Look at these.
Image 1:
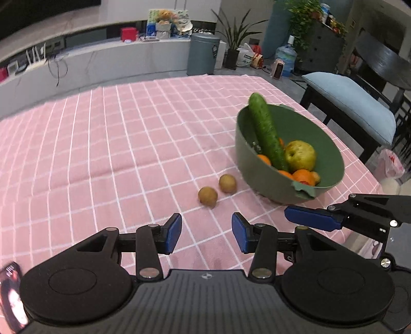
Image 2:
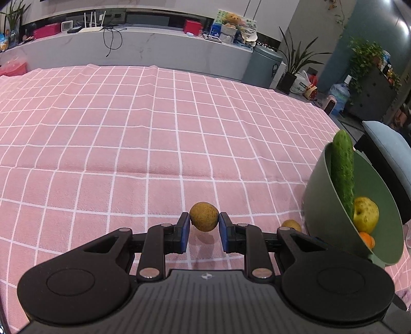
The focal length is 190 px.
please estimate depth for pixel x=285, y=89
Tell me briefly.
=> Maybe 176 centimetres.
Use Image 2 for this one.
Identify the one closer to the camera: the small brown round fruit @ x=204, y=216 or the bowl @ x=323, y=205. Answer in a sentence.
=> The closer one is the small brown round fruit.
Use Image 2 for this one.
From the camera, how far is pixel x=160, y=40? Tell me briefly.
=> 118 centimetres or so.
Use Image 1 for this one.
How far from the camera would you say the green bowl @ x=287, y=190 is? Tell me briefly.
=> Somewhere near 22 centimetres.
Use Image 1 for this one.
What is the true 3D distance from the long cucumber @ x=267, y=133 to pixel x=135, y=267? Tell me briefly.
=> Just about 26 centimetres.
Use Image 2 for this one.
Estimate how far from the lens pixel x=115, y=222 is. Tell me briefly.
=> Looks like 17 centimetres.
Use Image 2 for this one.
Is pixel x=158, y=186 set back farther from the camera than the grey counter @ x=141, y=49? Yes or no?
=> no
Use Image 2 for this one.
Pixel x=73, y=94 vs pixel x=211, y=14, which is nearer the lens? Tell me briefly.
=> Going with pixel x=73, y=94.
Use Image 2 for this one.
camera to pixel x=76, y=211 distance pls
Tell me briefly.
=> Looks like 16 centimetres.
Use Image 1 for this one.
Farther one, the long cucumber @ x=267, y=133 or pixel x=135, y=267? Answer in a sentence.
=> I think the long cucumber @ x=267, y=133.
